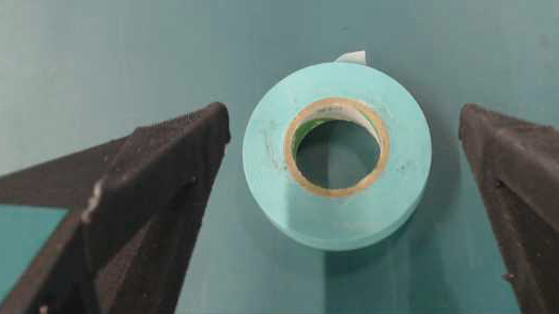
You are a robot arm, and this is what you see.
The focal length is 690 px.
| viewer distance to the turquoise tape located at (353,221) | 186 mm |
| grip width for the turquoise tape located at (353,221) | 52 mm |
